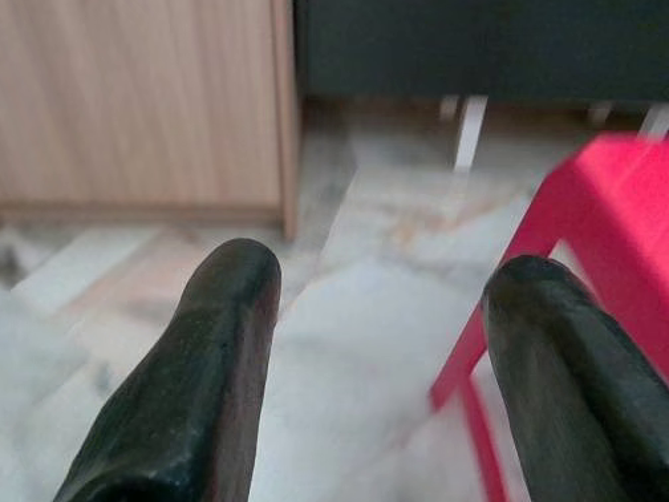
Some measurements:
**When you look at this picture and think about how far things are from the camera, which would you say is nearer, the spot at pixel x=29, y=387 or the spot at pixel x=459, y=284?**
The spot at pixel x=29, y=387

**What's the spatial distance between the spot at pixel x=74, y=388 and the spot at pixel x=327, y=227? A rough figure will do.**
20 inches

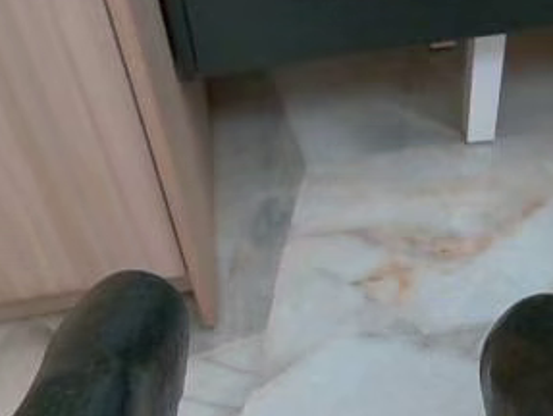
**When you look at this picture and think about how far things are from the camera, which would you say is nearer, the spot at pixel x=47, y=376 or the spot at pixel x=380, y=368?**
The spot at pixel x=47, y=376

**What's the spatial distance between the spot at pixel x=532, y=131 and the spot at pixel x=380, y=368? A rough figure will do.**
18 inches

